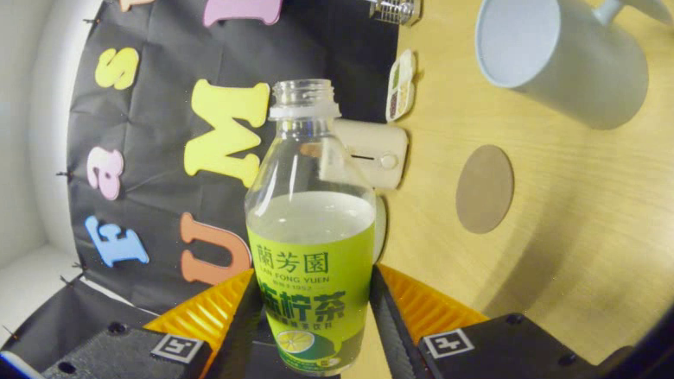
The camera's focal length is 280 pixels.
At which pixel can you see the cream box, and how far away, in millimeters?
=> [374, 155], 508 mm
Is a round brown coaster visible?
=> yes
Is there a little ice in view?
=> no
